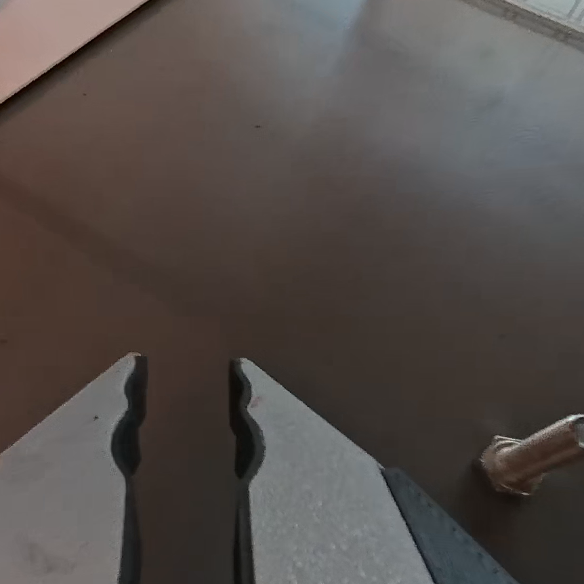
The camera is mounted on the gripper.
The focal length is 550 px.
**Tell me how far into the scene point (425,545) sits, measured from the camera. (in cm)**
about 7.9 cm

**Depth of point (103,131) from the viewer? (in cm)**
about 21.4 cm

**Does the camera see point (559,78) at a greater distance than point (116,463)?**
yes

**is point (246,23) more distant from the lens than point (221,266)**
yes

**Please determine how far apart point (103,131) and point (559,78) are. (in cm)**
about 18.5 cm

